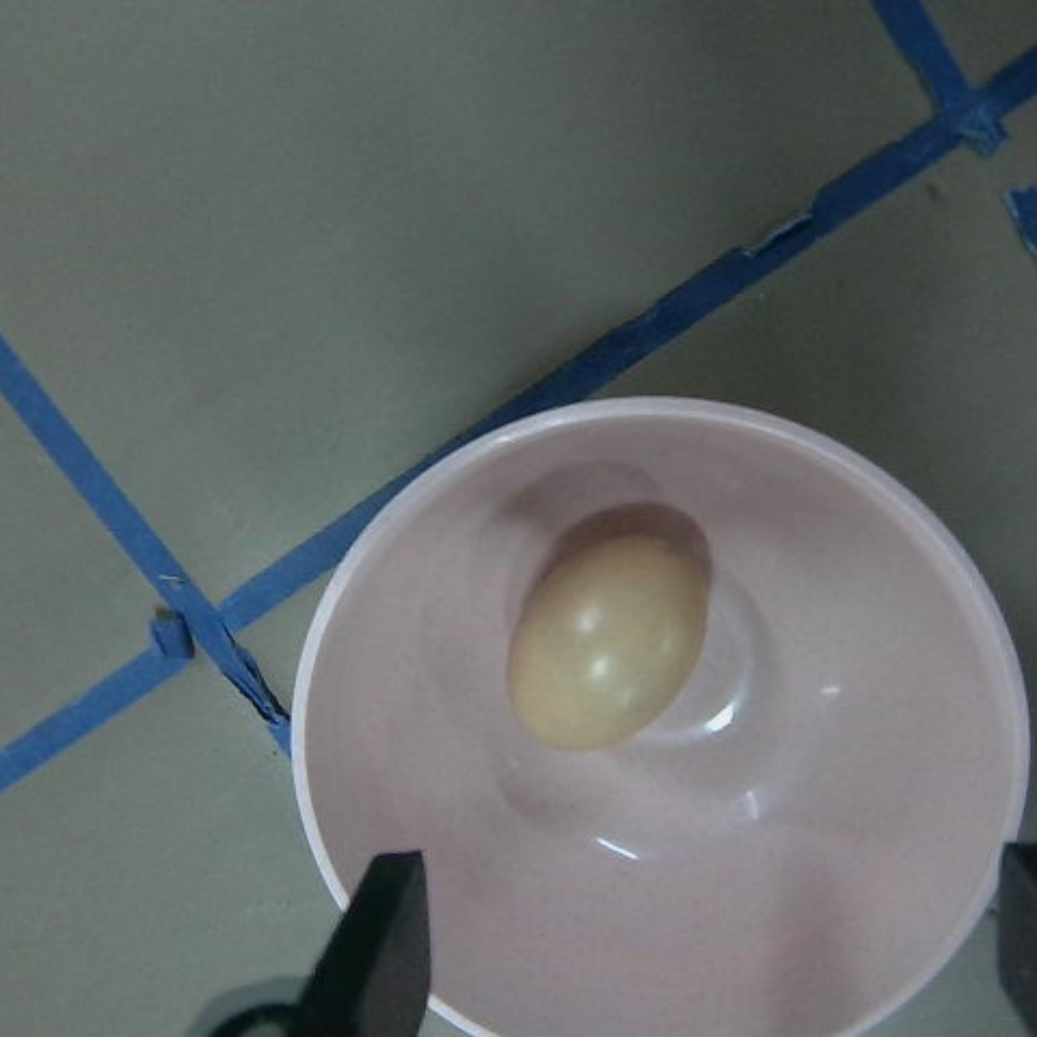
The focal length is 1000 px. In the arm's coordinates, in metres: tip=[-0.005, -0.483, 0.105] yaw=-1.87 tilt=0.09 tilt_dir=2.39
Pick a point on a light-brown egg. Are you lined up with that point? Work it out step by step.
Light-brown egg: at (608, 642)
Spot straight below the gripper: (690, 670)
Gap right in the picture ≈ -0.020 m
Gap up in the picture ≈ 0.016 m
Picture right, in the arm's axes = (cos(yaw), sin(yaw)) = (cos(-1.87), sin(-1.87)) = (-0.295, -0.956)
Picture up, in the arm's axes = (-sin(yaw), cos(yaw)) = (0.956, -0.295)
Move = gap right × picture right + gap up × picture up = -0.020 × (-0.295, -0.956) + 0.016 × (0.956, -0.295) = (0.021, 0.014) m
Goal = tip + move = (-0.005, -0.483) + (0.021, 0.014) = (0.016, -0.469) m
Length of the move = √(0.021² + 0.014²) = 0.025 m
Lined up (within 0.02 m)? 0.025 ≥ 0.02, so no
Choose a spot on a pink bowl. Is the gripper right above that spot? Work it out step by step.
Pink bowl: at (882, 863)
Spot straight below the gripper: (690, 670)
Gap right in the picture ≈ 0.043 m
Gap up in the picture ≈ -0.036 m
Picture right, in the arm's axes = (cos(yaw), sin(yaw)) = (cos(-1.87), sin(-1.87)) = (-0.295, -0.956)
Picture up, in the arm's axes = (-sin(yaw), cos(yaw)) = (0.956, -0.295)
Move = gap right × picture right + gap up × picture up = 0.043 × (-0.295, -0.956) + (-0.036) × (0.956, -0.295) = (-0.047, -0.030) m
Goal = tip + move = (-0.005, -0.483) + (-0.047, -0.030) = (-0.052, -0.513) m
Length of the move = √((-0.047)² + (-0.030)²) = 0.056 m
Lined up (within 0.02 m)? 0.056 ≥ 0.02, so no
